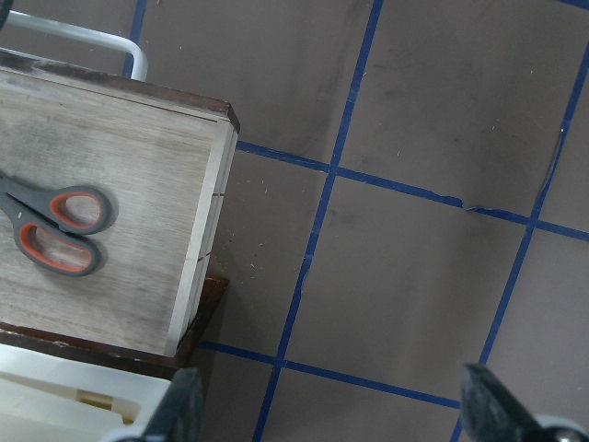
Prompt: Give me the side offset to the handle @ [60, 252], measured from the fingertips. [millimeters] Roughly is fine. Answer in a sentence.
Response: The TCP must translate sideways to align with the handle @ [60, 252], by 216 mm left.

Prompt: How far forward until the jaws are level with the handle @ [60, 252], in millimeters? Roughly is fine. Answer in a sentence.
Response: The remaining forward travel before the fingers are even with the handle @ [60, 252] is 204 mm.

